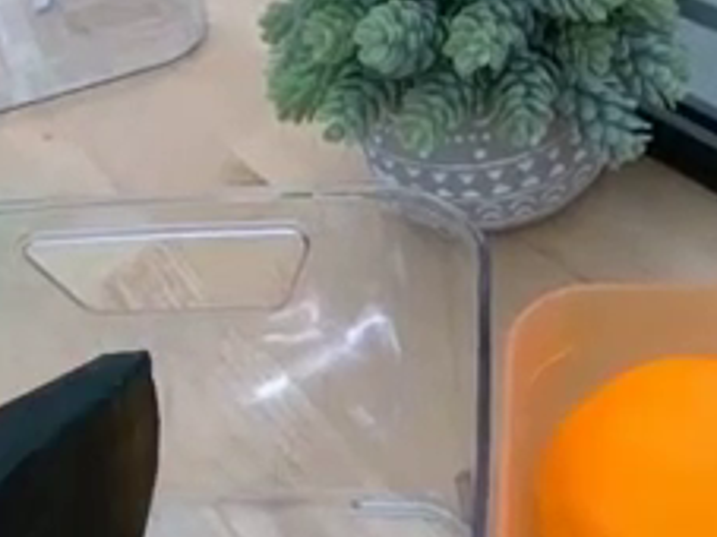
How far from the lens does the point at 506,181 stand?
334mm

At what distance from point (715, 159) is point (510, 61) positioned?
0.105 m

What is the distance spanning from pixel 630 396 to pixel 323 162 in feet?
0.733

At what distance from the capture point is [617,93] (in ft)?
0.999

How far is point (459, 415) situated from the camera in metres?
0.317

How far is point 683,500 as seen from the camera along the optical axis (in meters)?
0.205

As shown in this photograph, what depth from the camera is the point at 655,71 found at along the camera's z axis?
1.010 feet

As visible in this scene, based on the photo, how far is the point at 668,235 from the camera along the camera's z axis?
34.9 centimetres

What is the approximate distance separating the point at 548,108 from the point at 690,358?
96mm

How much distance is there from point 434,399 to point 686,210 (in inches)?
4.56

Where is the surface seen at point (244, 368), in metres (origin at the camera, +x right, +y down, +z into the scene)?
(-0.038, 0.033, 0.349)

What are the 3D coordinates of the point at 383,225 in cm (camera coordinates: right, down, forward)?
(0.6, -1.1, 24.8)

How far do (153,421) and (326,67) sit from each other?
0.747 feet

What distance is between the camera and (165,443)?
0.333m

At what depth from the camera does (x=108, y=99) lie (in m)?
0.495

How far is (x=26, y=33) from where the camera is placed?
48.1 centimetres

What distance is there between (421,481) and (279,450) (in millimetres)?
48

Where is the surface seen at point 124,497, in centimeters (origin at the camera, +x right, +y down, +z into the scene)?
(-2.2, 2.1, 9.8)
